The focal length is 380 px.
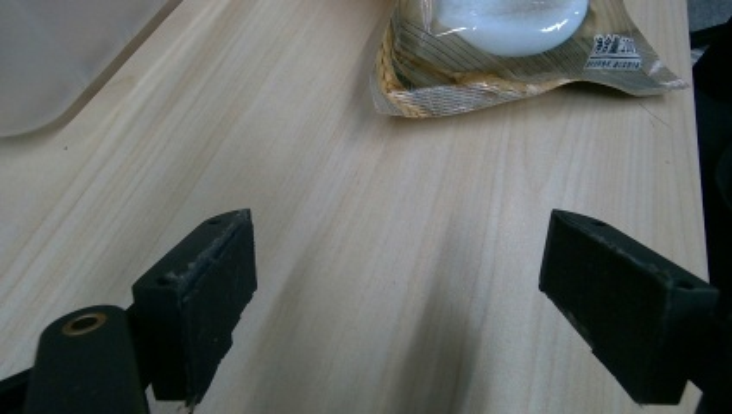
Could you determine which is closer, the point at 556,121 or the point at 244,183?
the point at 244,183

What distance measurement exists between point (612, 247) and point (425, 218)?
72 mm

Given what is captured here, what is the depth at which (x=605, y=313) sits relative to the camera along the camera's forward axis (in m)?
0.073

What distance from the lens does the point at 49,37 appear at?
125 millimetres

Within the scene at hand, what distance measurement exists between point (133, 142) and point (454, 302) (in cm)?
13.1

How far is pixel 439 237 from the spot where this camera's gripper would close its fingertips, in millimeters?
29

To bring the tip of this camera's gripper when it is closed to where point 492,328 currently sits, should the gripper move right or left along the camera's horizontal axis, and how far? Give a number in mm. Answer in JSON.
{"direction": "right", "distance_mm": 33}

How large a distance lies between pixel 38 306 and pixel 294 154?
0.093 metres

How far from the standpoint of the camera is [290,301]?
12.2cm

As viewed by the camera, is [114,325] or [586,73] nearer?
[114,325]

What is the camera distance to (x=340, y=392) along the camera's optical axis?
112 mm

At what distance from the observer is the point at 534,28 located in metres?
0.151

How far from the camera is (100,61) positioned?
141mm

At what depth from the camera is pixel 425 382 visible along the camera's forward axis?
116mm

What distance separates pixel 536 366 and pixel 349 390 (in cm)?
6.1

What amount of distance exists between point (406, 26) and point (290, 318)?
0.117m

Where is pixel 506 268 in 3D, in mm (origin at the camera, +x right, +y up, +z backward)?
(50, -22, -135)

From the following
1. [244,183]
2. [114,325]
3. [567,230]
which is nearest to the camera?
[114,325]

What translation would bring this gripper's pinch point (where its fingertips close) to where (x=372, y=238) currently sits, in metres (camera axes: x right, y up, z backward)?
(-0.008, -0.004, -0.020)

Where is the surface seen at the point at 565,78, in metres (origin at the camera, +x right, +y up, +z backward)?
(0.086, 0.056, -0.161)

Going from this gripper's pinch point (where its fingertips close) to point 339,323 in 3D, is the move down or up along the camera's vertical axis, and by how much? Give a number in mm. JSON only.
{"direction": "down", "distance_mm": 30}

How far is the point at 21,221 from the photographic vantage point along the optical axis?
0.123 metres

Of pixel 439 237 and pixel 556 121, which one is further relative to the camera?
pixel 556 121

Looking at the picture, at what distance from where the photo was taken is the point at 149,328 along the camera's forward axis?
0.064 m

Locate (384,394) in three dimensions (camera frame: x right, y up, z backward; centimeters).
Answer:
(0.5, -5.7, -11.3)

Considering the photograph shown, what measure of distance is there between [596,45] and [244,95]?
15.3cm

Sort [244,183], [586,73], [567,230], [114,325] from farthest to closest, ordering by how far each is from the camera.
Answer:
[586,73] > [244,183] > [567,230] > [114,325]
